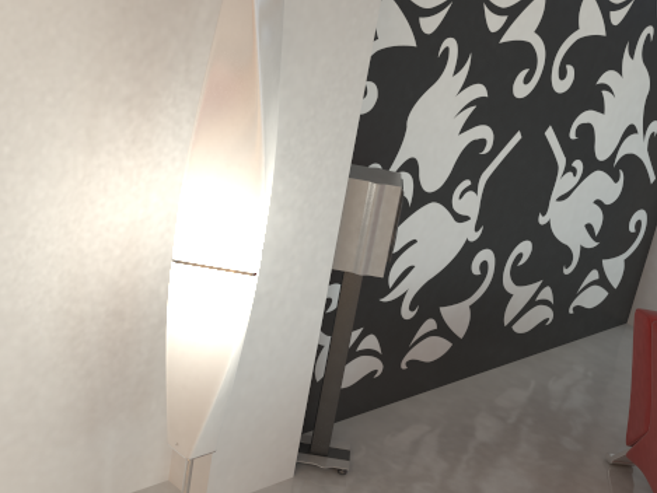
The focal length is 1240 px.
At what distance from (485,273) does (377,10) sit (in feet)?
5.36

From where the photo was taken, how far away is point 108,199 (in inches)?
141

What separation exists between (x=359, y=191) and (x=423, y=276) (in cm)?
85

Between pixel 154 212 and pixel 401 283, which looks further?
pixel 401 283

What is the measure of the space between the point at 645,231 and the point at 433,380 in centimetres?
143

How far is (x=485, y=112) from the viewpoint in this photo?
4.63 metres

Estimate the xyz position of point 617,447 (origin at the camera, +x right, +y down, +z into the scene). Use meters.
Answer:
(1.16, 0.81, 4.95)

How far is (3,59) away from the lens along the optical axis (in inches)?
125

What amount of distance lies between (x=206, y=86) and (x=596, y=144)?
98.2 inches

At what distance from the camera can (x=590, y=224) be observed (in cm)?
548

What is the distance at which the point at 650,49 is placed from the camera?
5236 mm

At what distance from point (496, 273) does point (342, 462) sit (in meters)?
1.15

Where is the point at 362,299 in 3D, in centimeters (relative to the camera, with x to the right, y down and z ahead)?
(12, 19, 456)

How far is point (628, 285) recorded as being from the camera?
5954 mm

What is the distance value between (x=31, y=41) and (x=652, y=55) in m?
2.96

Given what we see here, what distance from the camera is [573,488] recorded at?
181 inches

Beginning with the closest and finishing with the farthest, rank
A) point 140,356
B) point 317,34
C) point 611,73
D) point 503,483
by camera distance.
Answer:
1. point 317,34
2. point 140,356
3. point 503,483
4. point 611,73

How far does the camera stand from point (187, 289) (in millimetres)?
3369

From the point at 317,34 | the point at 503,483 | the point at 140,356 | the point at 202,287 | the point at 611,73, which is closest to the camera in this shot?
the point at 202,287

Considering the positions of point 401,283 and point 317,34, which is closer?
point 317,34

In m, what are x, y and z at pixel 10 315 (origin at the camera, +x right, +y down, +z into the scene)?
(-0.89, 0.20, 3.49)

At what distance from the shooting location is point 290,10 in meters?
3.49

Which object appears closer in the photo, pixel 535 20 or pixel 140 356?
pixel 140 356
